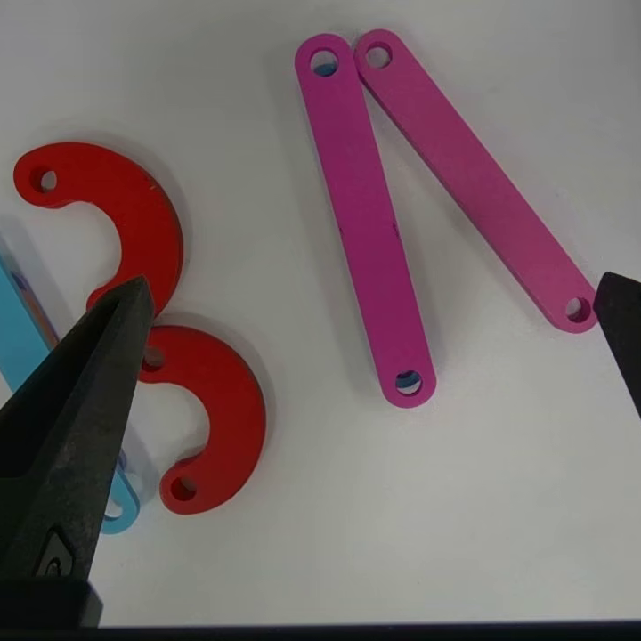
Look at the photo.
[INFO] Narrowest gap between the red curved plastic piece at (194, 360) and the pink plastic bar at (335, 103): 4 cm
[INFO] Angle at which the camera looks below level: 82°
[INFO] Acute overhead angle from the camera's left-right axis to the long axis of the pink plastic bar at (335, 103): 75°
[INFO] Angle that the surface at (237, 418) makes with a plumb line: 89°
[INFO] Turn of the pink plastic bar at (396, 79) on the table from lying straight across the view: 51°
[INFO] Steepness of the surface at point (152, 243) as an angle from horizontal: 1°
